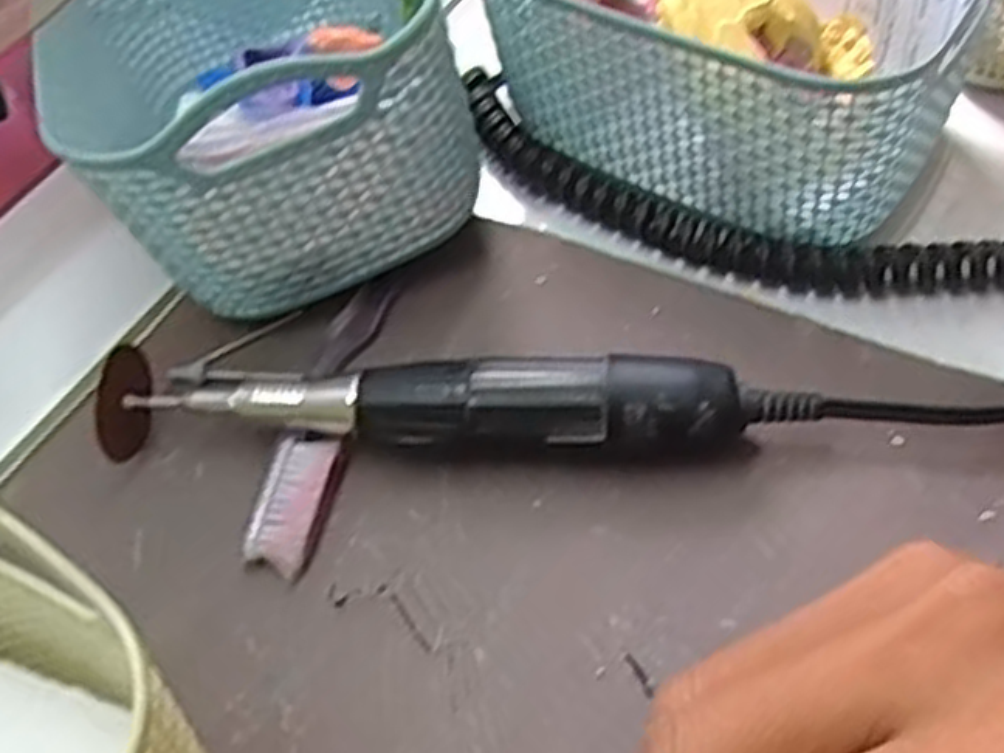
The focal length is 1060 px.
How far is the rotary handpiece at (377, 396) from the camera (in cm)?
30.5
